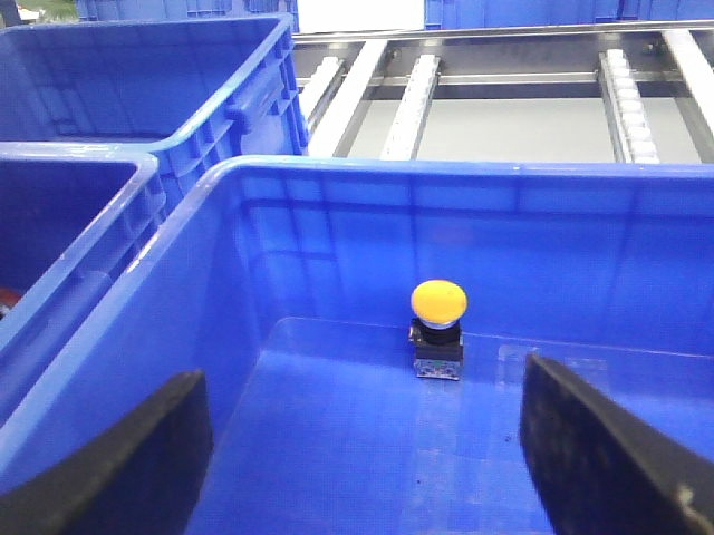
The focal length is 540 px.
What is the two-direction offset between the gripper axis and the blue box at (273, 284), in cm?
left: 7 cm / down: 10 cm
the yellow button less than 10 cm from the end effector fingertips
no
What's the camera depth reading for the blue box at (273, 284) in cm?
~44 cm
